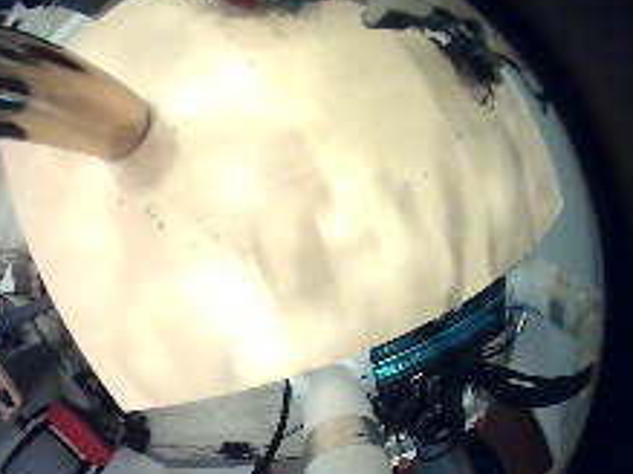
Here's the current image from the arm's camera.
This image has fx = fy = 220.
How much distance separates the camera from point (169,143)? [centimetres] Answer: Around 23.1 centimetres.
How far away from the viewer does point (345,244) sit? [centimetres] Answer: Around 27.5 centimetres.
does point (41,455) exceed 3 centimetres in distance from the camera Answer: Yep.
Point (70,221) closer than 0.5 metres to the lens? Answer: Yep.
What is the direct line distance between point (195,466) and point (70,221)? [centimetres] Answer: Around 194.6 centimetres.
